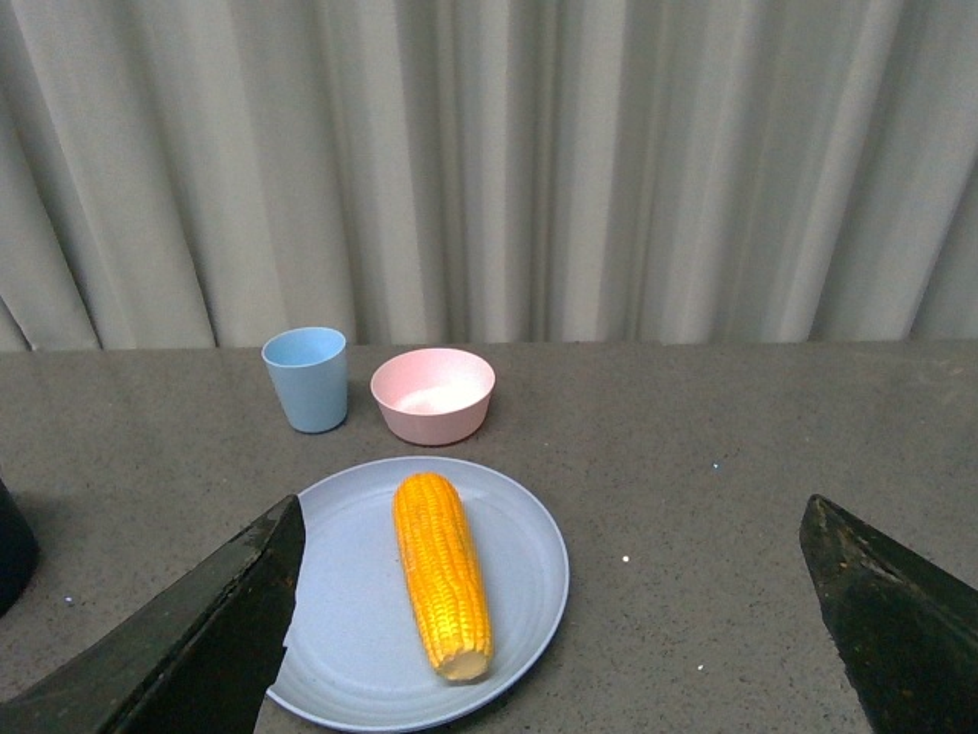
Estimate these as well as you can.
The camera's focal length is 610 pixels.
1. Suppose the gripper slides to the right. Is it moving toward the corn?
no
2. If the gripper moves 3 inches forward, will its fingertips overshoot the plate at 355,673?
no
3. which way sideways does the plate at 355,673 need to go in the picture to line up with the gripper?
right
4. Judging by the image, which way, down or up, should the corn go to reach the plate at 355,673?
down
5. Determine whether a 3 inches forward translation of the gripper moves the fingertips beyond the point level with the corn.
no
